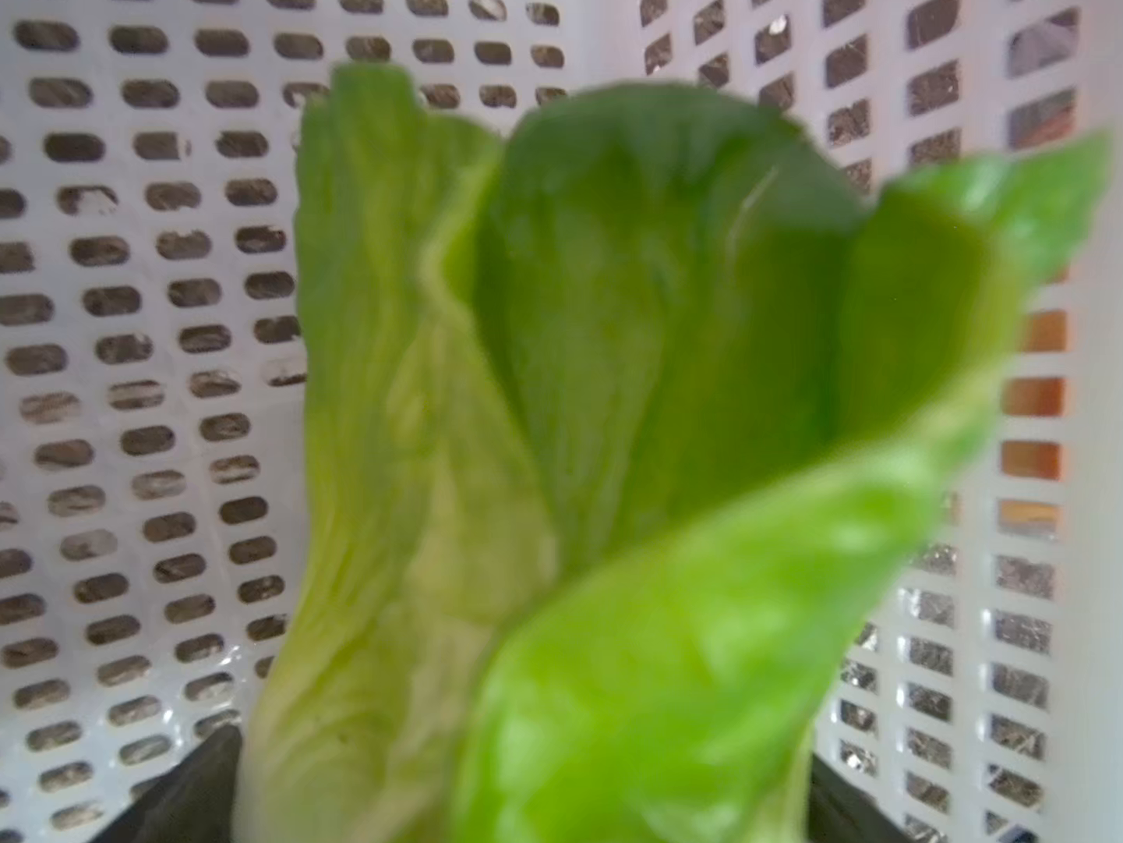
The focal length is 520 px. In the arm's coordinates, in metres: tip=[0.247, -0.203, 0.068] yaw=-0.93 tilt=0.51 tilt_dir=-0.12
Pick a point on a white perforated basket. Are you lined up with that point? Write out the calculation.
White perforated basket: at (35, 364)
Going straight down, the gripper lands at: (419, 630)
Error right in the image ≈ -0.080 m
Error up in the image ≈ 0.066 m
Image right, in the arm's axes = (cos(yaw), sin(yaw)) = (cos(-0.93), sin(-0.93)) = (0.598, -0.802)
Image up, in the arm's axes = (-sin(yaw), cos(yaw)) = (0.802, 0.598)
Move = error right · image right + error up · image up = -0.080 · (0.598, -0.802) + 0.066 · (0.802, 0.598) = (0.005, 0.104) m
Target = tip + move = (0.247, -0.203) + (0.005, 0.104) = (0.252, -0.099) m
Distance to move = √(0.005² + 0.104²) = 0.104 m
Lined up (within 0.02 m)? 0.104 ≥ 0.02, so no
